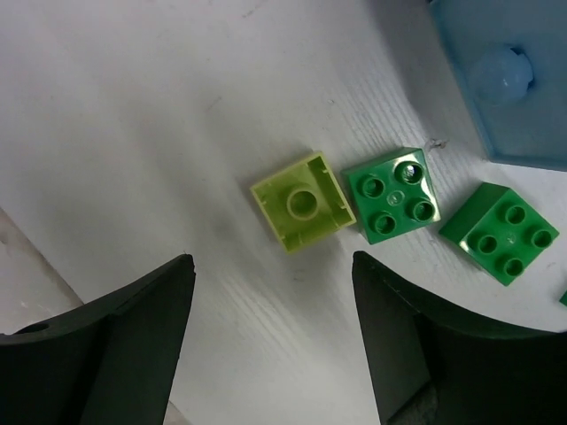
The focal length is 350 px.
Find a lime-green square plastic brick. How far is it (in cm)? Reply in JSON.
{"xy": [302, 202], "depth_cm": 14.1}
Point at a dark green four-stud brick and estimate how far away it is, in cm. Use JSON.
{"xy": [392, 195], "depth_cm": 14.0}
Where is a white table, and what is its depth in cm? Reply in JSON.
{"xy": [133, 106], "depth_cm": 15.1}
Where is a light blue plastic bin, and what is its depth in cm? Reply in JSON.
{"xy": [540, 133], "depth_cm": 11.8}
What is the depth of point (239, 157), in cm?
15.6
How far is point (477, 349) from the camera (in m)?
0.052
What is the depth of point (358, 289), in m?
0.136
